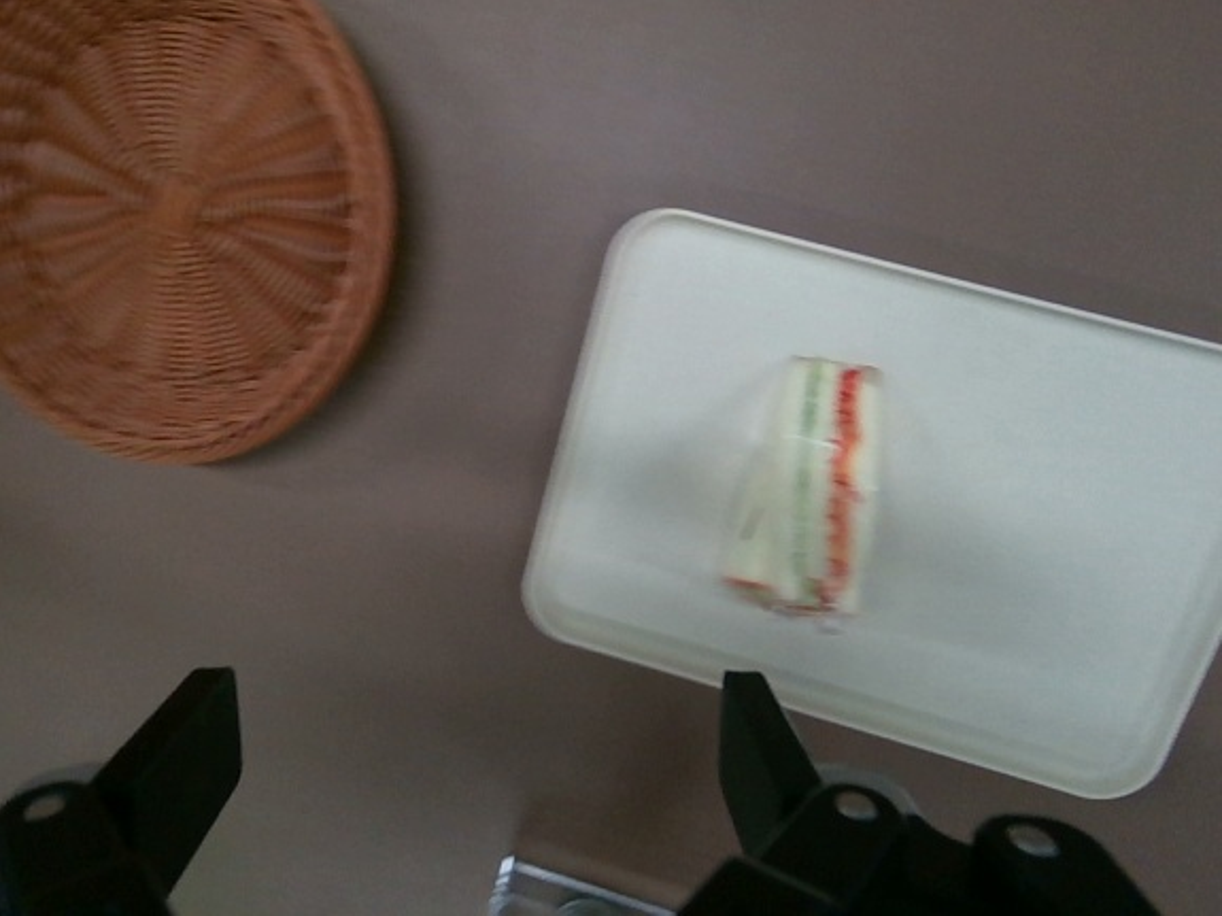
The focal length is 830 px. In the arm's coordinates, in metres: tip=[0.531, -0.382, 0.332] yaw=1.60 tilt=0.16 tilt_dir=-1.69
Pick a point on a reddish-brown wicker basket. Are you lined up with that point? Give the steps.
Reddish-brown wicker basket: pixel (156, 162)
Spot straight below the gripper: (612, 425)
Gap right in the picture ≈ -0.273 m
Gap up in the picture ≈ 0.158 m
Picture right, in the arm's axes = (cos(yaw), sin(yaw)) = (cos(1.60), sin(1.60)) = (-0.029, 1.000)
Picture up, in the arm's axes = (-sin(yaw), cos(yaw)) = (-1.000, -0.029)
Move = gap right × picture right + gap up × picture up = -0.273 × (-0.029, 1.000) + 0.158 × (-1.000, -0.029) = (-0.150, -0.278) m
Target = tip + move = (0.531, -0.382) + (-0.150, -0.278) = (0.381, -0.660) m
Length of the move = √((-0.150)² + (-0.278)²) = 0.316 m
Lined up (within 0.02 m)? 0.316 ≥ 0.02, so no
